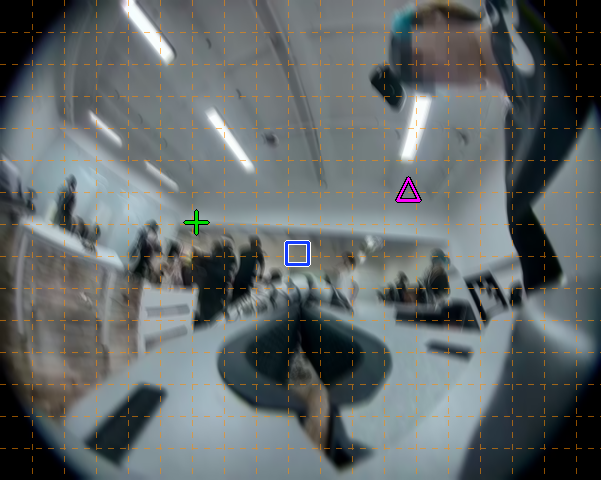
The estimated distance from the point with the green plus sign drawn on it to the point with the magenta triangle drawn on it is 6.3 meters.
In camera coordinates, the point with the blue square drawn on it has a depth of 6.0 meters.
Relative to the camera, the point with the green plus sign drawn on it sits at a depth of 4.3 meters.
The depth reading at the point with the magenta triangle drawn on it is 2.7 meters.
